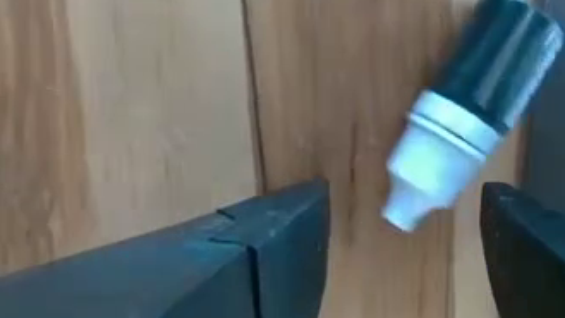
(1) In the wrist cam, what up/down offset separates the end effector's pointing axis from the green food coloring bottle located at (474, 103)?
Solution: Up 2.3 cm.
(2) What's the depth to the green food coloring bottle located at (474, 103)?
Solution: 9.5 cm.
